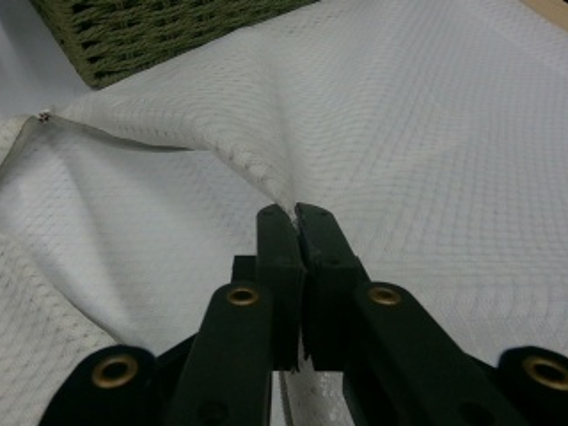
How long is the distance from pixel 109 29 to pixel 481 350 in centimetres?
28.3

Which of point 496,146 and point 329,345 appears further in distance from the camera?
point 496,146

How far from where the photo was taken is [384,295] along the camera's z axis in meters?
0.076

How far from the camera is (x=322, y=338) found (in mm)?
82

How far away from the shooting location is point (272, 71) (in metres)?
0.280

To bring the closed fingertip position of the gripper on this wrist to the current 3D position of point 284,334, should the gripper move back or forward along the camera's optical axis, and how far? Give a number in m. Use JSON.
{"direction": "back", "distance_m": 0.031}

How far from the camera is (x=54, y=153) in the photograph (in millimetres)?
231

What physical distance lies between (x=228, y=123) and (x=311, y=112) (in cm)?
9.5

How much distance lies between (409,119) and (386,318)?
22.8cm

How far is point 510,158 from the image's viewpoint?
25.9cm

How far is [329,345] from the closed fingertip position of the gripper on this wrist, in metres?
0.037

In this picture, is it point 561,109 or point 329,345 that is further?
point 561,109

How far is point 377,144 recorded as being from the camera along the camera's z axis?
0.837ft

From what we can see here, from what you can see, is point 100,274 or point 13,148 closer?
point 100,274

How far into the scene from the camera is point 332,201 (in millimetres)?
230

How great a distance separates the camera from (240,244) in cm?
20.9

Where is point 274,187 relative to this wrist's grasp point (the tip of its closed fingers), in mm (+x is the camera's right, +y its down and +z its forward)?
(-5, -18, 34)

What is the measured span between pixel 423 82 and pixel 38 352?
294 mm

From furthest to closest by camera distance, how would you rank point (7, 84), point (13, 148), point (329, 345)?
point (7, 84) > point (13, 148) > point (329, 345)

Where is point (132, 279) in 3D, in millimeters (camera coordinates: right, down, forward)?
(-78, 34, 192)

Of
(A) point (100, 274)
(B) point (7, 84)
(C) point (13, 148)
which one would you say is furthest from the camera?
(B) point (7, 84)

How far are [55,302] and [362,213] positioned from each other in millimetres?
167

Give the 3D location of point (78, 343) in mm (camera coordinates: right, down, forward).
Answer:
(-92, 58, 165)

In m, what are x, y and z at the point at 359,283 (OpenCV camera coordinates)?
(0.015, 0.014, 0.080)

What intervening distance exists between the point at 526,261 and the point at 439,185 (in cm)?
6.2

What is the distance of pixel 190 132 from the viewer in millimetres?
188

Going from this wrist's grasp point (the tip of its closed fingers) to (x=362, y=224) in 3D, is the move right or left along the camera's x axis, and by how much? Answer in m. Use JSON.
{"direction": "right", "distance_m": 0.043}
